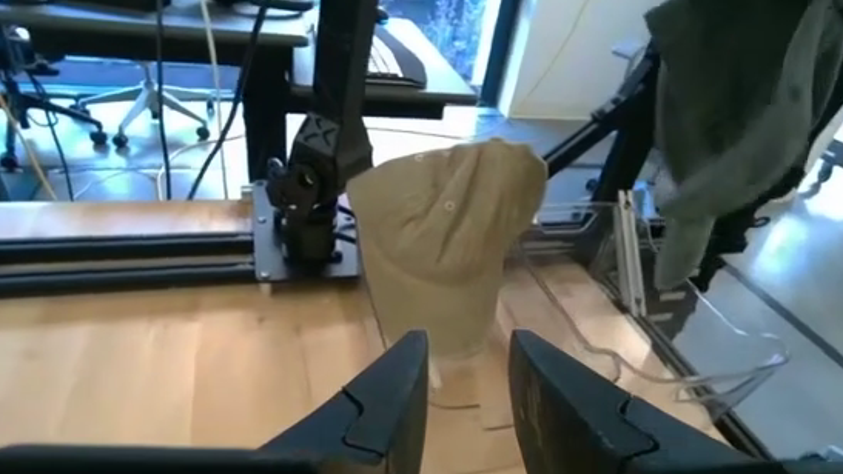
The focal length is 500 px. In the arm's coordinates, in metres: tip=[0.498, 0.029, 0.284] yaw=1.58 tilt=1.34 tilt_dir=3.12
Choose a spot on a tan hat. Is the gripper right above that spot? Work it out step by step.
Tan hat: at (444, 226)
Spot straight below the gripper: below the image
Offset right in the image ≈ 0.031 m
Offset up in the image ≈ 0.307 m
Image right, in the arm's axes = (cos(yaw), sin(yaw)) = (cos(1.58), sin(1.58)) = (-0.009, 1.000)
Image up, in the arm's axes = (-sin(yaw), cos(yaw)) = (-1.000, -0.009)
Move = offset right · image right + offset up · image up = 0.031 · (-0.009, 1.000) + 0.307 · (-1.000, -0.009) = (-0.307, 0.028) m
Goal = tip + move = (0.498, 0.029) + (-0.307, 0.028) = (0.191, 0.057) m
Distance to move = √((-0.307)² + 0.028²) = 0.308 m
Lined up (within 0.02 m)? 0.308 ≥ 0.02, so no
